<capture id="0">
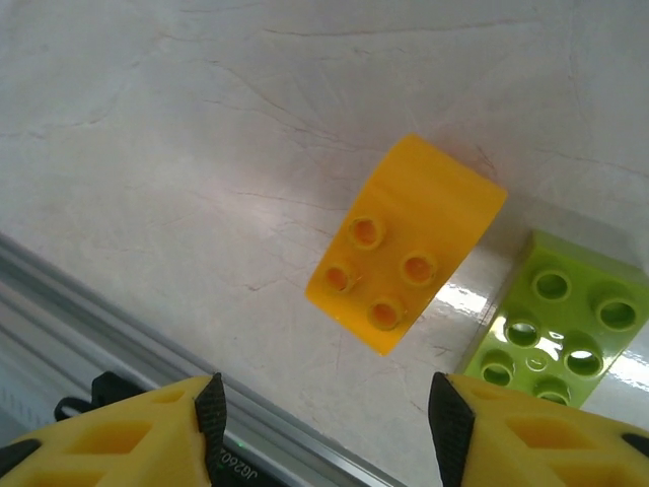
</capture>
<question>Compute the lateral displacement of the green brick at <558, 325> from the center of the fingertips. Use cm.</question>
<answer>6.4 cm right.</answer>
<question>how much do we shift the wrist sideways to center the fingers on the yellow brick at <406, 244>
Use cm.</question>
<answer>2.0 cm right.</answer>
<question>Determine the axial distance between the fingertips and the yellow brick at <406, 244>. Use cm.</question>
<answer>2.3 cm.</answer>
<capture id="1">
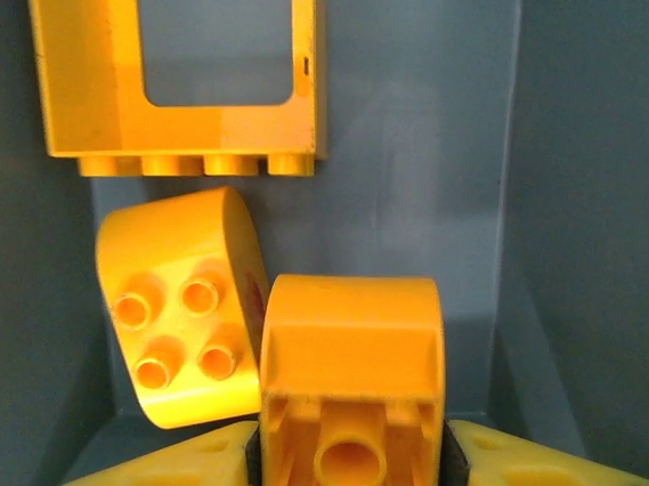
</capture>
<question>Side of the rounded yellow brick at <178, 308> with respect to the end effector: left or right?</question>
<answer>Left.</answer>
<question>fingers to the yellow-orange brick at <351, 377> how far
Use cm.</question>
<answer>2.1 cm.</answer>
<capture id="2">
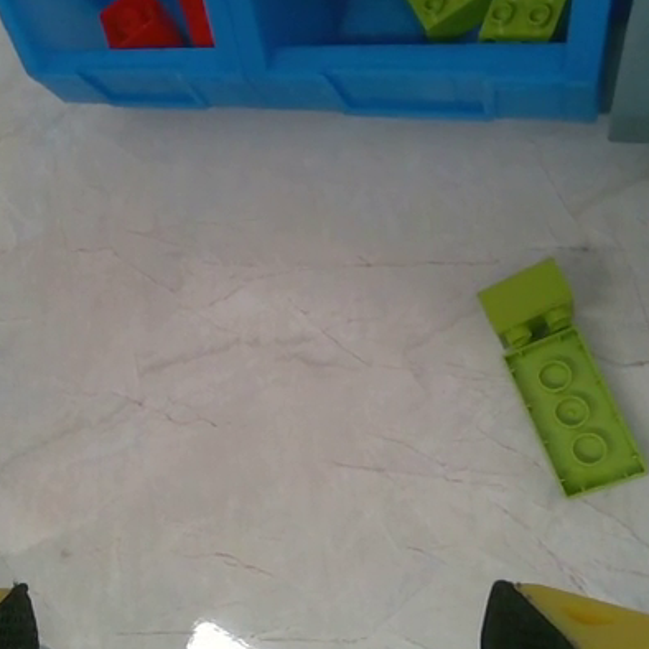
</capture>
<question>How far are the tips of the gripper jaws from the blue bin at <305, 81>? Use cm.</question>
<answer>26.6 cm.</answer>
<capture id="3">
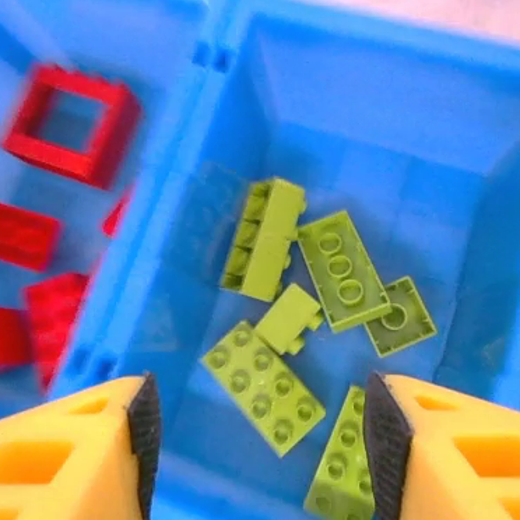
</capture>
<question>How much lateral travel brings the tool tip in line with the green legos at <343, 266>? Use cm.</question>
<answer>4.6 cm right.</answer>
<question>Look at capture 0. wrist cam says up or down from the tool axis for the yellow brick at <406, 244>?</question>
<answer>Up.</answer>
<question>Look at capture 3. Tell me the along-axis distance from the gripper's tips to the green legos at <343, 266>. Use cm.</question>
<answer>17.9 cm.</answer>
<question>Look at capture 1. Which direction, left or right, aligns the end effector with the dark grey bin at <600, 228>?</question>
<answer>Right.</answer>
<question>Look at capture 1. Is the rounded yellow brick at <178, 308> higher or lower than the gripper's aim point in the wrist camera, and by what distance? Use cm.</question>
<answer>1.8 cm up.</answer>
